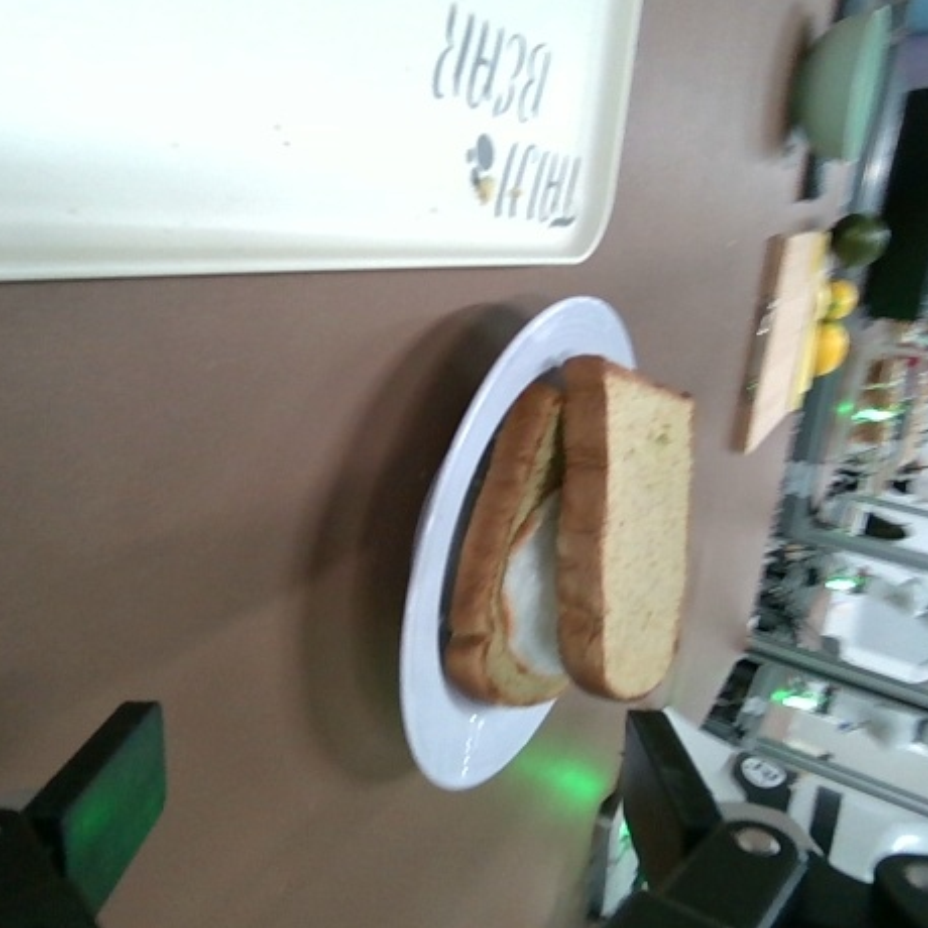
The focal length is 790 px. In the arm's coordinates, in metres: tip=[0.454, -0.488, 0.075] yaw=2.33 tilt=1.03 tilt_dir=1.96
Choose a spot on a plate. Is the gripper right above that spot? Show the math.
Plate: pixel (467, 743)
Going straight down, the gripper lands at: (140, 629)
Error right in the image ≈ 0.120 m
Error up in the image ≈ -0.122 m
Image right, in the arm's axes = (cos(yaw), sin(yaw)) = (cos(2.33), sin(2.33)) = (-0.688, 0.725)
Image up, in the arm's axes = (-sin(yaw), cos(yaw)) = (-0.725, -0.688)
Move = error right × image right + error up × image up = 0.120 × (-0.688, 0.725) + (-0.122) × (-0.725, -0.688) = (0.006, 0.171) m
Goal = tip + move = (0.454, -0.488) + (0.006, 0.171) = (0.460, -0.317) m
Distance to move = √(0.006² + 0.171²) = 0.171 m
Lined up (within 0.02 m)? 0.171 ≥ 0.02, so no
